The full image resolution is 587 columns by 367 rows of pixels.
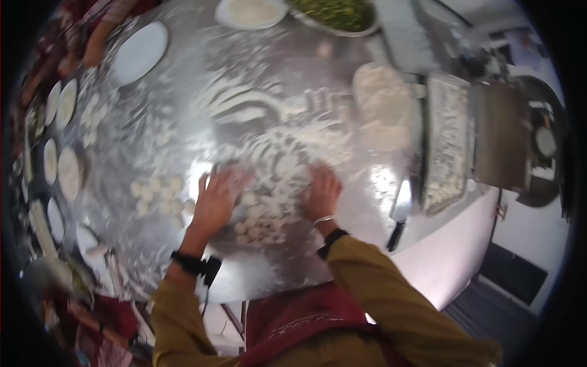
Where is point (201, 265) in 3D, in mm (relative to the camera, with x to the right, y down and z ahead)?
(-175, 180, 320)

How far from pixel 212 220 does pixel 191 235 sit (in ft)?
0.185

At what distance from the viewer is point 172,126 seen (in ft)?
1.262

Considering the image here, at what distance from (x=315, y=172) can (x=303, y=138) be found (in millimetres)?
85

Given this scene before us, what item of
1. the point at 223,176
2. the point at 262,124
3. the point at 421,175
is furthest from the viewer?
the point at 421,175

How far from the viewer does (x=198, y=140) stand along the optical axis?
1.319ft

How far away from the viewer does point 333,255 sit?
0.332 meters

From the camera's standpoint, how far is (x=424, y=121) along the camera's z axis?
19.30 inches

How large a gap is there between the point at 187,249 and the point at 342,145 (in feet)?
1.393

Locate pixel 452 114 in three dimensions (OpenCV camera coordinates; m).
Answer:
(0.620, -0.234, 0.475)

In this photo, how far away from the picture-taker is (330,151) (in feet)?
1.481

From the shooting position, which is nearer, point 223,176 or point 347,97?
point 223,176

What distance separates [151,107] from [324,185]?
48.5cm

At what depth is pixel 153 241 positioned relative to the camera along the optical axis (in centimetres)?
41.8

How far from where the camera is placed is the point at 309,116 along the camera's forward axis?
16.97 inches

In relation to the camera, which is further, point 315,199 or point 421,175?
point 421,175

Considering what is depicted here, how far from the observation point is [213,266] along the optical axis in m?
0.333

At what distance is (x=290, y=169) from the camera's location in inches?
17.49

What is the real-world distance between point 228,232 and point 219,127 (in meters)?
0.256

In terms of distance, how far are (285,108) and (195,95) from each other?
221 millimetres

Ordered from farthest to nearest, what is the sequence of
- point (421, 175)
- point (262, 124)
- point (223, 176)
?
point (421, 175) > point (262, 124) > point (223, 176)

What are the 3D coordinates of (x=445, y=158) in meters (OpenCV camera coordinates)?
(0.596, -0.068, 0.526)
